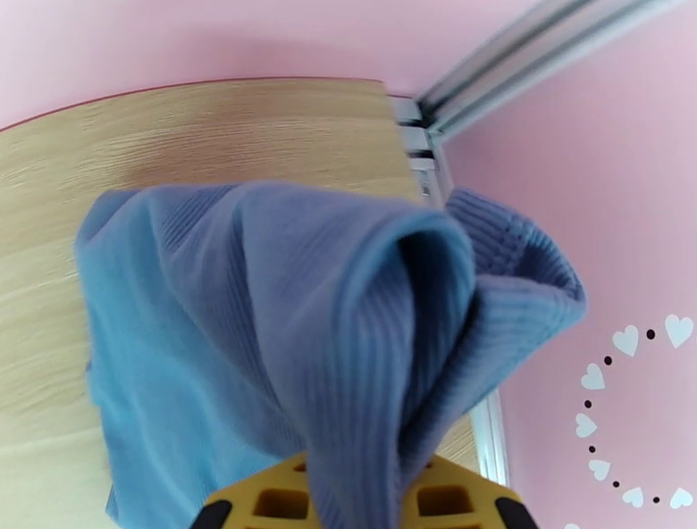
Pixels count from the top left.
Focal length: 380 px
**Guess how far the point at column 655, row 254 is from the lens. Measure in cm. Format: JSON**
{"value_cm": 18.1}

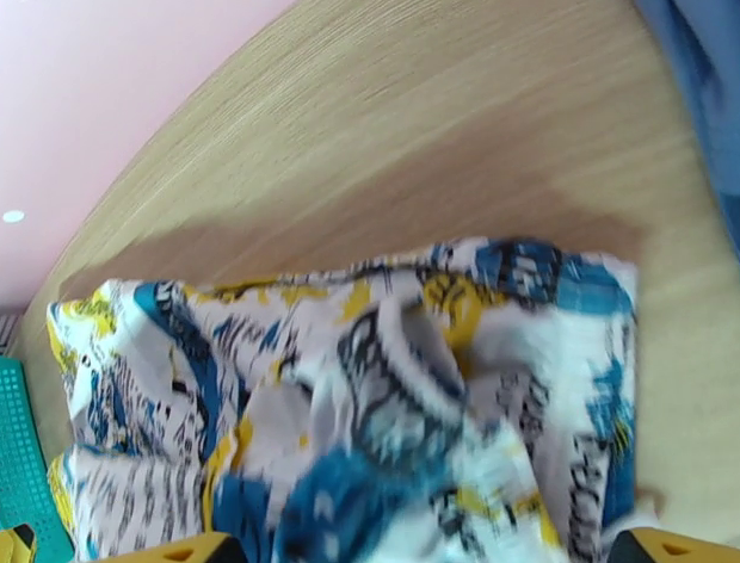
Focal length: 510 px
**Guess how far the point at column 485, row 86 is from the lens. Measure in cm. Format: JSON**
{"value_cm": 17.3}

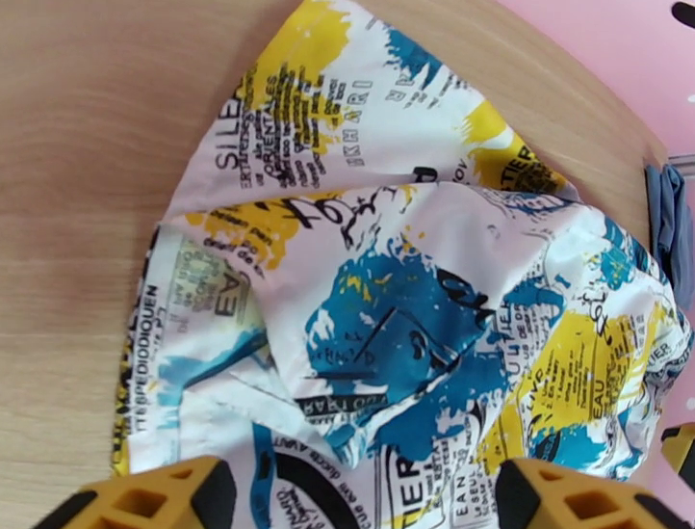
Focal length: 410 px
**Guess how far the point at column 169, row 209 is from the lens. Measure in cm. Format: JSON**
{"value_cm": 13.7}

